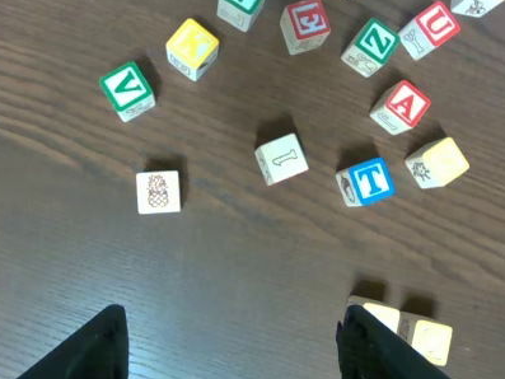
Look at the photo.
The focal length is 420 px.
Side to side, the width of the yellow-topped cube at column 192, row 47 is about 3.5 cm.
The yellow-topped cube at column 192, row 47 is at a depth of 31.3 cm.
